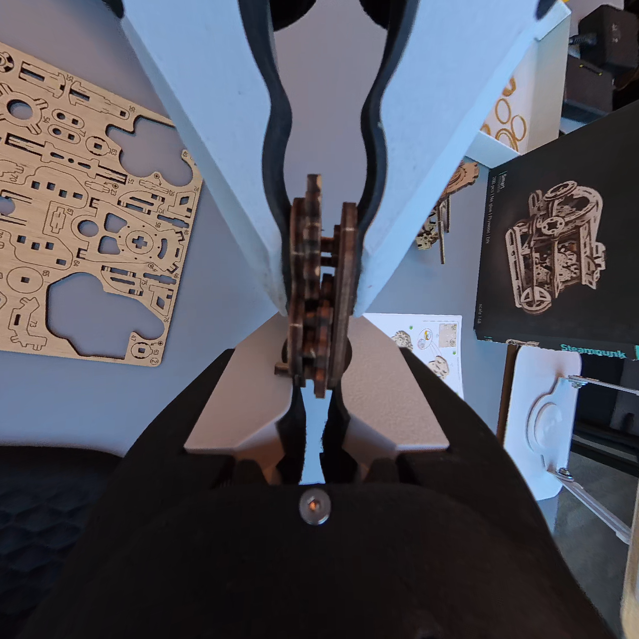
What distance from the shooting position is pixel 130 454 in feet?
0.206

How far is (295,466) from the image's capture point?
0.230m

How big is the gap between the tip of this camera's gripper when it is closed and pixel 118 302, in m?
0.132

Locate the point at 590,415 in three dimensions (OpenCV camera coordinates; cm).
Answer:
(100.4, 35.6, 99.2)

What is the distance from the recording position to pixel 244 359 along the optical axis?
3.58 inches

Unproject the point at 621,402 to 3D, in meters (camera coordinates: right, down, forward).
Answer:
(1.052, 0.290, 0.935)

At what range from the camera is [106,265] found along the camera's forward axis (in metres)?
0.170

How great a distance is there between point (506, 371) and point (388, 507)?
1.259 feet

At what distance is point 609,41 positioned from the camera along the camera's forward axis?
35.9 centimetres

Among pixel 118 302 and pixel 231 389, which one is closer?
pixel 231 389

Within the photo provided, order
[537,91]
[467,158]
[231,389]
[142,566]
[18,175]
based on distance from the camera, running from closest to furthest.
1. [142,566]
2. [231,389]
3. [18,175]
4. [467,158]
5. [537,91]

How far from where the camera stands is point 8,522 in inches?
5.70

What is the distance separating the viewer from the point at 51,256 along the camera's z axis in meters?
0.159

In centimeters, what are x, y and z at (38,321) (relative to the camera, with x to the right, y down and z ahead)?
(-16.6, 0.1, 15.8)

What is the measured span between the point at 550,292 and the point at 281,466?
0.289 metres

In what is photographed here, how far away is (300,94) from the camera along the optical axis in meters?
0.218

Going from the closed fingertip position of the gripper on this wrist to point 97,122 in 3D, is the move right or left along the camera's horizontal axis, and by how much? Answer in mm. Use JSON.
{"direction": "left", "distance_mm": 135}

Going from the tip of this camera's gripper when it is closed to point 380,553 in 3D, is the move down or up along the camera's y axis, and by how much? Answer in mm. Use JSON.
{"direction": "down", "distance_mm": 52}

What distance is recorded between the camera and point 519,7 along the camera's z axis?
0.041 metres

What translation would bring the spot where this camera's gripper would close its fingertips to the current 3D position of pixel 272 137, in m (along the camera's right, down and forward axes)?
(-0.008, -0.023, -0.100)

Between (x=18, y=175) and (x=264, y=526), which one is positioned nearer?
(x=264, y=526)

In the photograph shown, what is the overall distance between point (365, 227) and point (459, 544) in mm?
61

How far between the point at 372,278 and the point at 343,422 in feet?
0.126

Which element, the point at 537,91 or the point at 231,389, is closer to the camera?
the point at 231,389

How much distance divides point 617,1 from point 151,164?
732mm

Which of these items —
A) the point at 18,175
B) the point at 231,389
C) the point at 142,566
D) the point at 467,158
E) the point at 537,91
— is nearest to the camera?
the point at 142,566

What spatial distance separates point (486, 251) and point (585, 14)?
406 mm
